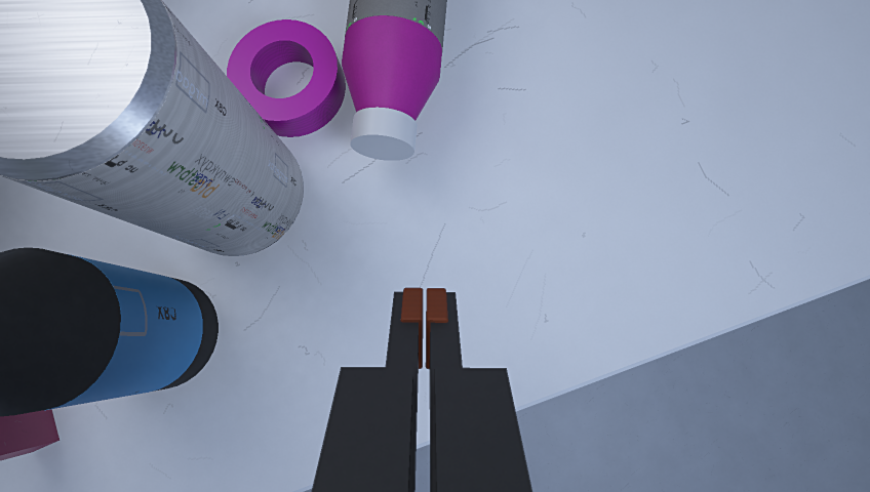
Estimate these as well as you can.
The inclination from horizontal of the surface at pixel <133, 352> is 90 deg.
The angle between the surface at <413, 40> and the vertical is 58 deg.
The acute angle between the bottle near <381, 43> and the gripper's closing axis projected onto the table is 86 deg.
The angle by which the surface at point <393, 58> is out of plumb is 65 deg.
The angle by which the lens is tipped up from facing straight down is 11 deg.
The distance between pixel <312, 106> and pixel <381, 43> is 49 mm.
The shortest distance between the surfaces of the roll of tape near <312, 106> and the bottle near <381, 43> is 5 mm.
